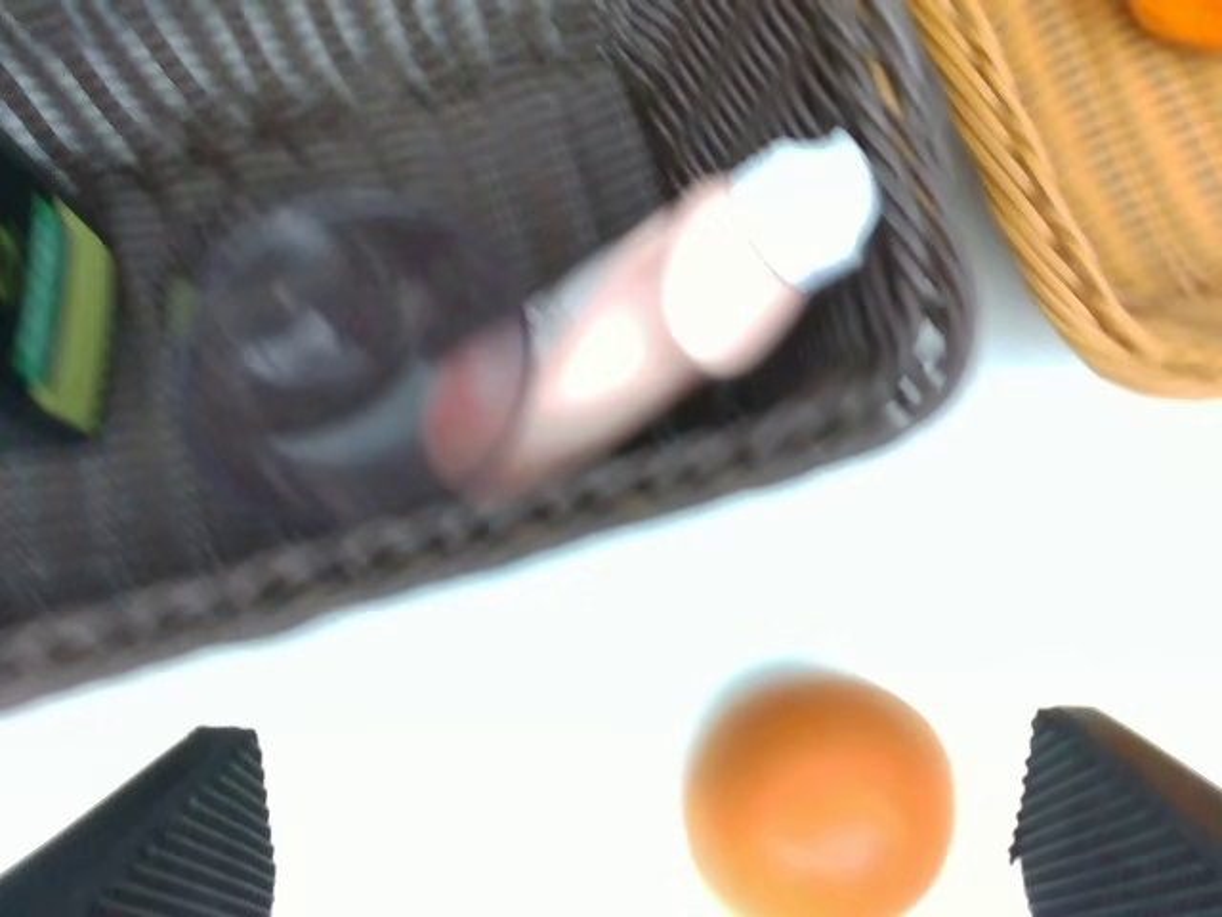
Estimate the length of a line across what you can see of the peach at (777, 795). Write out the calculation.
True span ~ 6.1 cm
Opposite edges: (684, 795), (951, 795)
Span in the image = 951 - 684 = 267 px
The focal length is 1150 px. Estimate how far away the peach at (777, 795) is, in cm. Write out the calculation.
Distance from the camera = focal length * true span / span in the image = 1150 * 6.1 / 267 = 26.3 cm
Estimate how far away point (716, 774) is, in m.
0.27
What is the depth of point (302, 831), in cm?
29.1
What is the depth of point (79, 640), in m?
0.21
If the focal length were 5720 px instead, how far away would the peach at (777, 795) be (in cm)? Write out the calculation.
Distance from the camera = focal length * true span / span in the image = 5720 * 6.1 / 267 = 130.7 cm
